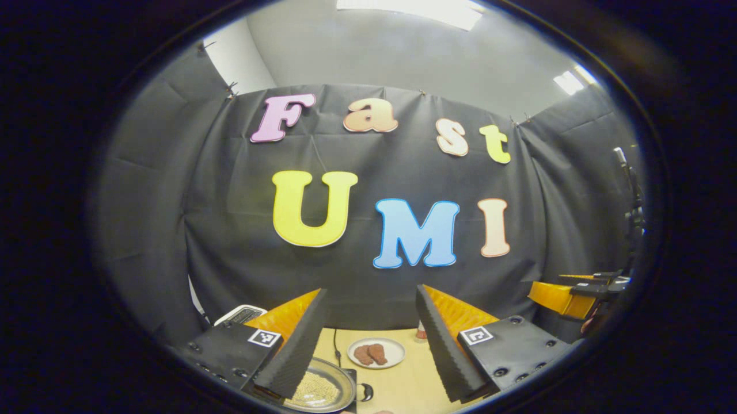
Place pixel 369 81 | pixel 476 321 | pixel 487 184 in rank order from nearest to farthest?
pixel 476 321
pixel 487 184
pixel 369 81

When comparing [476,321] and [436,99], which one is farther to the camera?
[436,99]

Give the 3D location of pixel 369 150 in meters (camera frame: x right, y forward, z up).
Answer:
(0.008, 0.706, 0.264)

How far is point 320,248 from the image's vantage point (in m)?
0.659

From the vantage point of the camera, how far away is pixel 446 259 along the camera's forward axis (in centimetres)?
66.5

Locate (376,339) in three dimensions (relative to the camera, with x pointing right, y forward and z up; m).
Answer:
(0.034, 0.533, -0.572)

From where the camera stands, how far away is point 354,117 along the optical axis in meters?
0.735

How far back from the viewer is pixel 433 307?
101 mm

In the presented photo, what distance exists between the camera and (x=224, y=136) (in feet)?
2.204

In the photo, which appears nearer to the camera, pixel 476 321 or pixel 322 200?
pixel 476 321

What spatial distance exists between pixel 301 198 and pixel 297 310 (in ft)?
2.026

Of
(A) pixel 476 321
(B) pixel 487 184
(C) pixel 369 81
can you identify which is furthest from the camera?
(C) pixel 369 81

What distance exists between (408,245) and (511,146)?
0.886 meters

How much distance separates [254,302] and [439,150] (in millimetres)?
1139

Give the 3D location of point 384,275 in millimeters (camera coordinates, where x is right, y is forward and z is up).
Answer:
(67, 658, -294)

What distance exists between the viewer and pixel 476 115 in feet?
2.522

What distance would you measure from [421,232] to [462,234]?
18.9cm

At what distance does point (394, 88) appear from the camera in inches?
29.62

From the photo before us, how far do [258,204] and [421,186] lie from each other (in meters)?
0.666

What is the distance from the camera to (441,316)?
3.48 inches

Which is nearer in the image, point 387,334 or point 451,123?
point 387,334

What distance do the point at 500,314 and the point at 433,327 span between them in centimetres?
106.0

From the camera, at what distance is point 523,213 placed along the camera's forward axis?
0.695m
